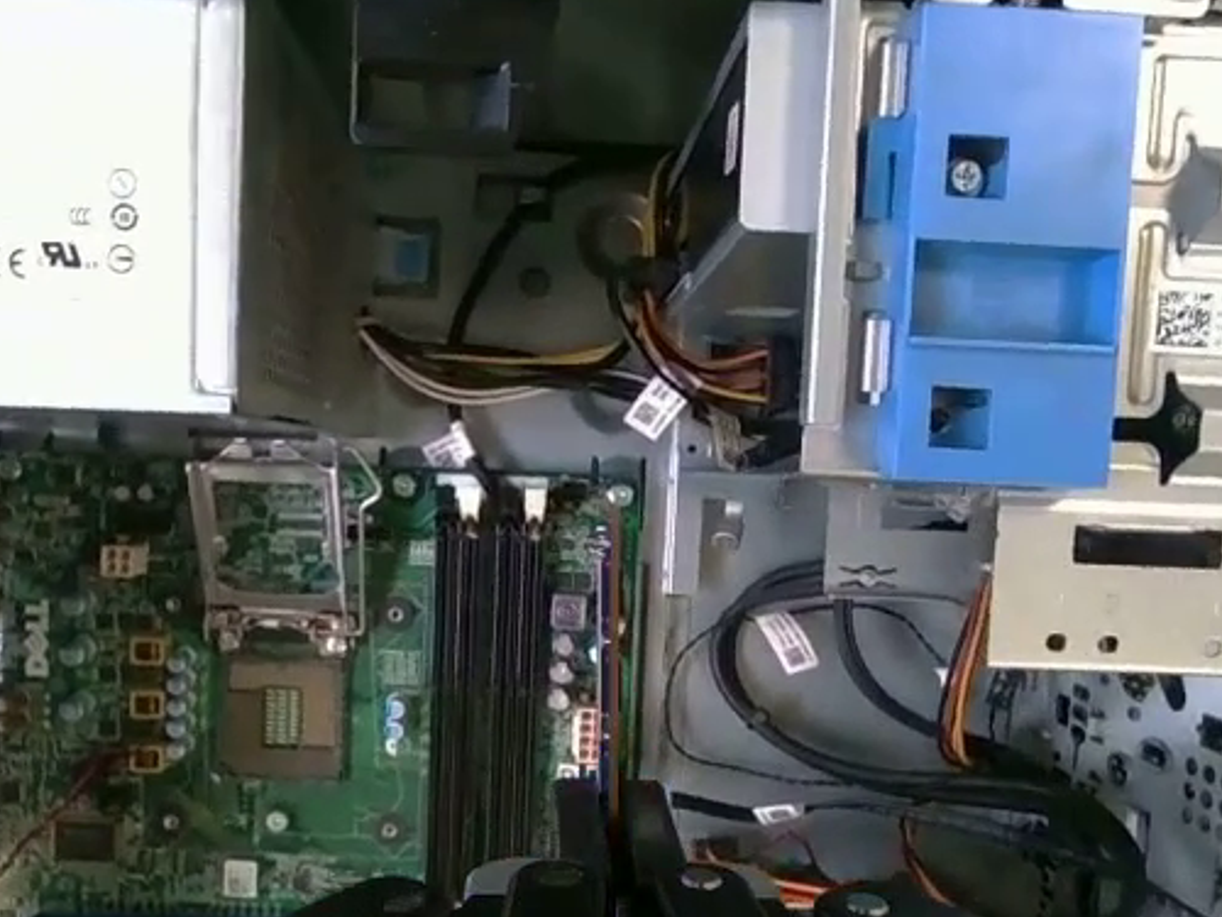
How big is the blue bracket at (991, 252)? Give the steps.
Real size: about 8.1 cm
Edges: (975, 483), (1008, 7)
Apparent size = sqrt((1008 - 975)^2 + (483 - 7)^2) = 477 px
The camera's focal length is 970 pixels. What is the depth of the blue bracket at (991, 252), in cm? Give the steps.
Depth = focal length * real size / apparent size = 970 * 8.1 / 477 = 16.5 cm
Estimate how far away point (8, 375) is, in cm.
17.7
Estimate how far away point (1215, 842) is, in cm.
25.8
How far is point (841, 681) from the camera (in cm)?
34.4
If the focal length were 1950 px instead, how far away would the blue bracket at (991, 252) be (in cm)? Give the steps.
Depth = focal length * real size / apparent size = 1950 * 8.1 / 477 = 33.1 cm
